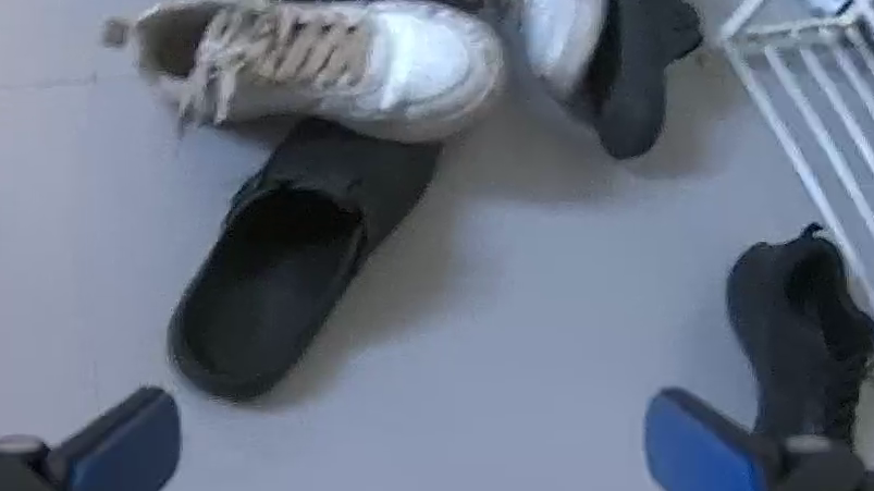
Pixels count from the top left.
- What's the white sneaker located at (408, 72)'s width? Report lengths in millimeters. A rough figure will do.
- ~82 millimetres
- Say which is nearer to the lens: the white sneaker located at (408, 72) or the white shoe rack.
- the white sneaker
- Could you estimate how far the black sneaker located at (808, 342) is from the camera? Report lengths in millimeters. A rough figure will do.
- ~580 millimetres
- What's the overall length of the white sneaker located at (408, 72)? Report lengths in millimeters. A rough figure will do.
- ~273 millimetres
